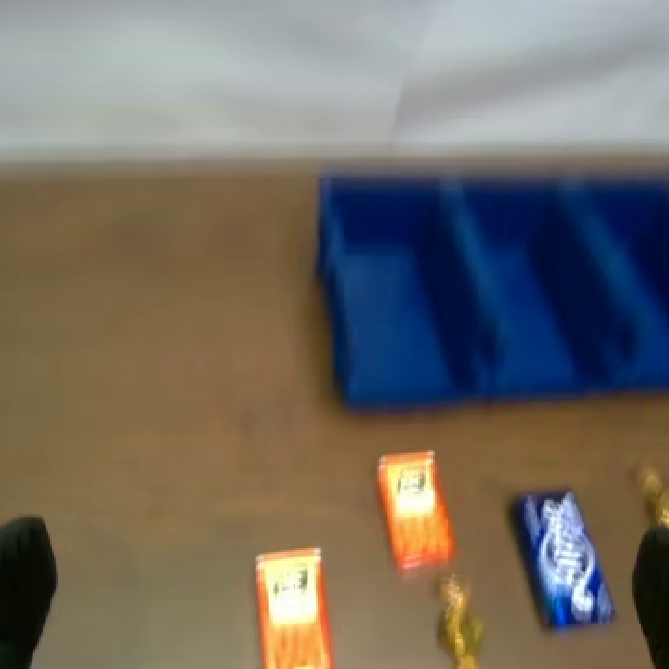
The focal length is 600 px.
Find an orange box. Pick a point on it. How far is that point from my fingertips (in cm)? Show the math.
Where the fingertips would meet: pixel (332, 559), depth ≈ 9.6 cm
Orange box: pixel (290, 604), depth ≈ 33.8 cm
Ahead = object depth - fingertip depth = 33.8 - 9.6 = 24.2 cm
Right of the fingertips ≈ -2.3 cm
Down from the fingertips ≈ 11.6 cm
Distance = √(ahead² + right² + down²) = √(24.2² + (-2.3)² + 11.6²) = 26.9 cm
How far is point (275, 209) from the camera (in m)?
0.528
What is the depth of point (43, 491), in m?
0.361
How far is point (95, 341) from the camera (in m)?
0.427
